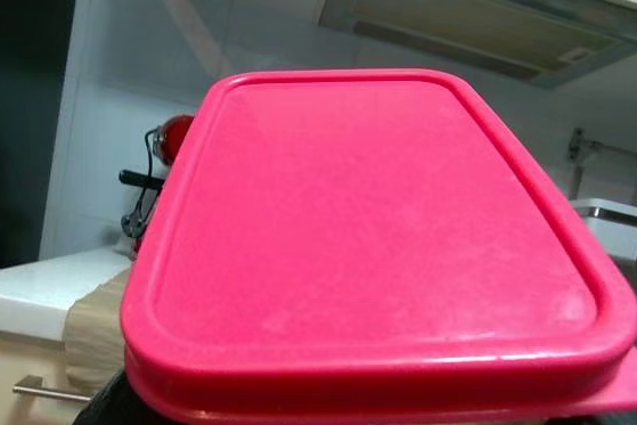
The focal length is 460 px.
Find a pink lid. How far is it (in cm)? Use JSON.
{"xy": [381, 228], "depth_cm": 6.2}
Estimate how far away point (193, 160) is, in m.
0.072
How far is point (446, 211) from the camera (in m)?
0.064
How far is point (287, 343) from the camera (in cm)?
5.1
